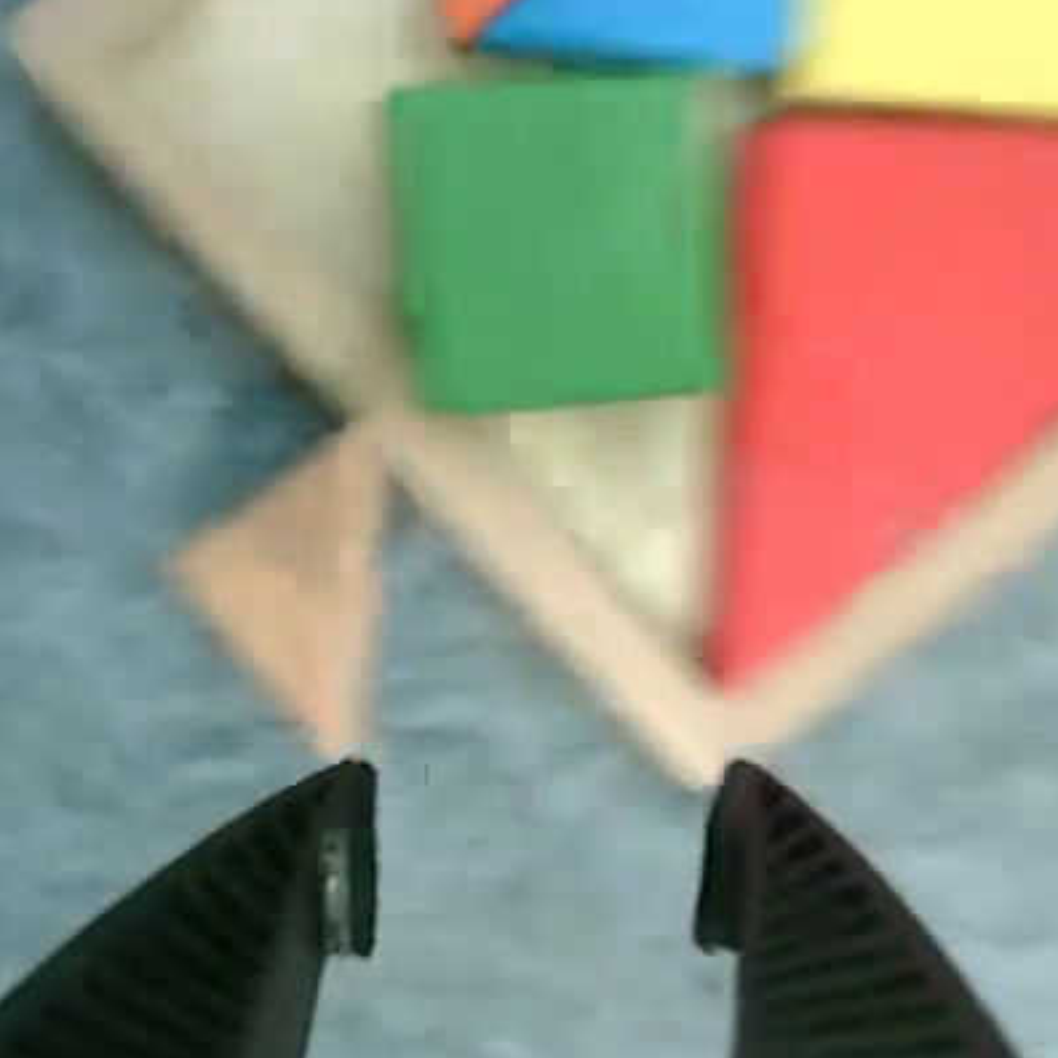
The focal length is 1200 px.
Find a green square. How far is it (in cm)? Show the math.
Position in the image: (554, 241)
Endpoints: (390, 249), (724, 231)
Size in the image = sqrt((724 - 390)^2 + (249 - 231)^2) = 334 px
Physical size ≈ 3.8 cm
Distance from the camera = focal length * physical size / size in the image = 1200 * 3.8 / 334 = 13.7 cm
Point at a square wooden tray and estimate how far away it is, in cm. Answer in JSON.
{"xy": [212, 196], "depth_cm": 13.7}
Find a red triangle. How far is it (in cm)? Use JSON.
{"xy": [933, 329], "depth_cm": 13.8}
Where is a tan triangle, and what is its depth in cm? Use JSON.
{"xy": [295, 589], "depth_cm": 15.3}
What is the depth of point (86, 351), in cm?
15.0
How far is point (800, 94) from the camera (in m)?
0.134
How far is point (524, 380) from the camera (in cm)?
13.9
